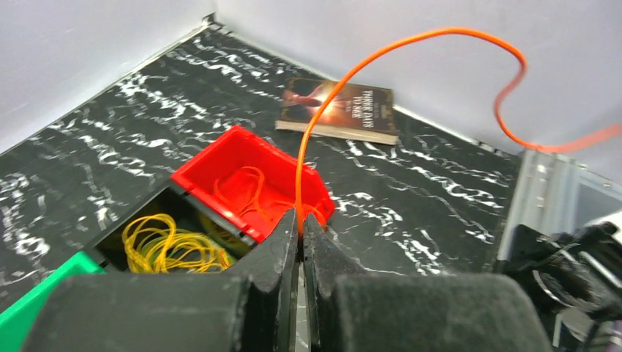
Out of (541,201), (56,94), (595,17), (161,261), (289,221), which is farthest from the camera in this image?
(56,94)

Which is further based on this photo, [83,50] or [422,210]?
[83,50]

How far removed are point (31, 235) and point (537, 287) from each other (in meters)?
0.638

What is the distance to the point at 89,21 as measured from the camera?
0.538 meters

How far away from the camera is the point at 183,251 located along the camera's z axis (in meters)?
0.415

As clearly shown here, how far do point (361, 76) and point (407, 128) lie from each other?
0.521 ft

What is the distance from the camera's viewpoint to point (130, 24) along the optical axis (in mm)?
603

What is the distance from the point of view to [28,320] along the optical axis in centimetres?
30.6

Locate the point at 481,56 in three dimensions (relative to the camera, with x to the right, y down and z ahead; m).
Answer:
(0.283, -0.198, 0.505)

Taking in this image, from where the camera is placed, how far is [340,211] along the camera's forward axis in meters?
0.471

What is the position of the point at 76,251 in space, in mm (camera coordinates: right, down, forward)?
(-299, 94, 410)

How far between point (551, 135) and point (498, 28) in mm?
214

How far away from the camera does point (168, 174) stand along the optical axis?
0.489m

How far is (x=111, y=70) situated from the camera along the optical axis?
0.605 meters

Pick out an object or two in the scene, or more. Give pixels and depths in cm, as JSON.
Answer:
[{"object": "red bin", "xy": [221, 157], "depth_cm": 44.8}, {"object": "book", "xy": [345, 110], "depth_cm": 58.0}]

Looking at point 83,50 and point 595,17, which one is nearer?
point 595,17

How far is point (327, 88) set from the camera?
619 mm

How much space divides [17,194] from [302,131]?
1.431 ft
